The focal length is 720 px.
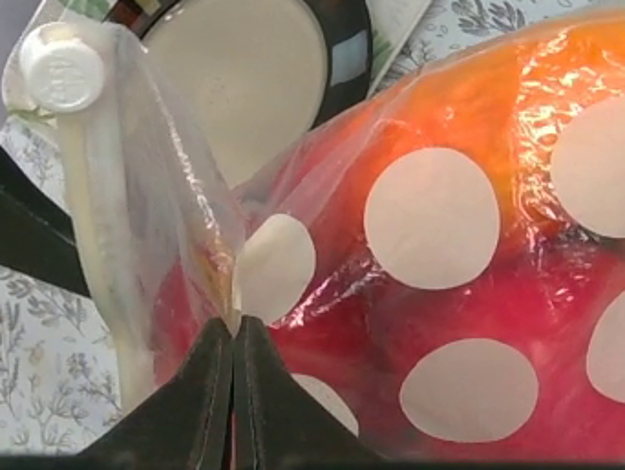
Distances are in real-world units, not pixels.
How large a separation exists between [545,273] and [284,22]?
1.130 feet

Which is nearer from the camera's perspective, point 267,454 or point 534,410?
point 267,454

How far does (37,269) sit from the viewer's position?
0.20m

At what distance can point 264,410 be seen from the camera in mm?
94

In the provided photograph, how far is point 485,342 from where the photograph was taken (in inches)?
6.36

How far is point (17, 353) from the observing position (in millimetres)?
508

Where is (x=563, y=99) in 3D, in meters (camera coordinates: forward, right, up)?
(0.159, 0.053, 0.029)

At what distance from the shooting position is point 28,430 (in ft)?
1.60

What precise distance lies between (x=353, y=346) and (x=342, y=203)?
0.03 m

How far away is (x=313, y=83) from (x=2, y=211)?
29.5 centimetres

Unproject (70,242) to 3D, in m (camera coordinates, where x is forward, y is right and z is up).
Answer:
(0.179, -0.062, -0.002)

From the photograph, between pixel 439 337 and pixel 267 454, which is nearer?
pixel 267 454

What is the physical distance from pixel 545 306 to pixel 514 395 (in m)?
0.02

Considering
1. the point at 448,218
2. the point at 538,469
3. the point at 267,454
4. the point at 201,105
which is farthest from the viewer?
the point at 201,105

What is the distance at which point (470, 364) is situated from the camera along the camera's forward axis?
16.3cm

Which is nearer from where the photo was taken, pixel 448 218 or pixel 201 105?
pixel 448 218

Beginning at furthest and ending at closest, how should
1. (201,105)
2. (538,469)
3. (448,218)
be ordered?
(201,105) → (448,218) → (538,469)

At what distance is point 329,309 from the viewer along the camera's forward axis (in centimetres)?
15.9

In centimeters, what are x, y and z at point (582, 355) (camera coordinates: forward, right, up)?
(16.5, 5.9, -2.7)

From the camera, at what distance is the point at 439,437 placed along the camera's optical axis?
168mm

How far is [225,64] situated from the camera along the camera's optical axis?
47.8 centimetres

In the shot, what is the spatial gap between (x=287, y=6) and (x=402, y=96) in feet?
1.06
